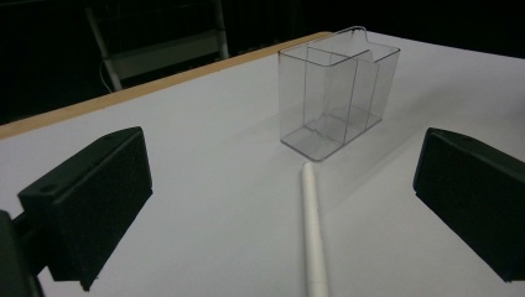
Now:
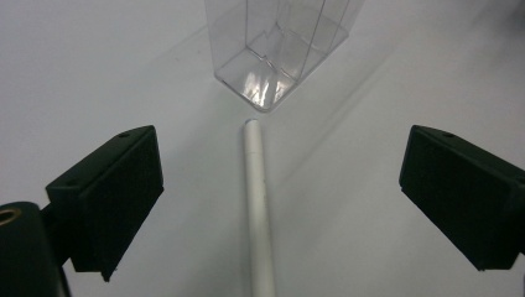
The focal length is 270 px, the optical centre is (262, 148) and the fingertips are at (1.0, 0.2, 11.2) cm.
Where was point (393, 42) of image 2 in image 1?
[419, 125]
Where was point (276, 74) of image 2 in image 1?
[326, 140]
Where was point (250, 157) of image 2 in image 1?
[306, 184]
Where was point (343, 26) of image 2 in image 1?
[373, 113]
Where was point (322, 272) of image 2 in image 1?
[370, 279]
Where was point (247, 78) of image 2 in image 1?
[304, 142]
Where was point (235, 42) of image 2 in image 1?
[296, 123]
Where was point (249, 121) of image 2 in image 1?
[305, 163]
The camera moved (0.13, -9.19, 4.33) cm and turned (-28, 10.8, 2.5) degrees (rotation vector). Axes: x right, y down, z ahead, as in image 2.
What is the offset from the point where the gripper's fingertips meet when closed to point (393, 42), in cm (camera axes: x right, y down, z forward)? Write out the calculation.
Match in image 1: (419, 125)
Lens distortion: small
Without the rotation = (419, 125) rotated by (28, -10.8, -2.5) degrees = (373, -24)
Parallax in y = -24 - 42 = -66 px
Pixels from centre = -24 - 148 = -172 px
Depth = (focal length · move down - pixels from centre · move ahead) / parallax = (270 · (-9.19) - (-172) · 4.33) / (-66) = (-2481.3 - (-744.76)) / (-66) = -1736.54 / (-66) = 26.3 cm
Right of the camera ≈ 12.9 cm
Down from the camera ≈ -10.5 cm
Offset = (right, down, depth) - fingertips = (12.9, -10.5, 26.3) - (1.0, 0.2, 11.2) = (11.9, -10.7, 15.1) cm
If I closed now, would that point be between the fingertips? no
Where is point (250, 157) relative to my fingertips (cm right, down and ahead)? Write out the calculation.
Match in image 1: (306, 184)
Lens distortion: small
Without the rotation = (306, 184) rotated by (28, -10.8, -2.5) degrees = (253, 47)
Parallax in y = 47 - 157 = -110 px
Pixels from centre = 47 - 148 = -101 px
Depth = (focal length · move down - pixels from centre · move ahead) / parallax = (270 · (-9.19) - (-101) · 4.33) / (-110) = (-2481.3 - (-437.33)) / (-110) = -2043.97 / (-110) = 18.6 cm
Right of the camera = (x - centre x) · depth / focal length = (250 - 262) · 18.6 / 270 = -0.8 cm
Down from the camera = (y - centre y) · depth / focal length = (157 - 148) · 18.6 / 270 = 0.6 cm
Offset = (right, down, depth) - fingertips = (-0.8, 0.6, 18.6) - (1.0, 0.2, 11.2) = (-1.8, 0.4, 7.4) cm
If I closed now, would that point be between the fingertips? no
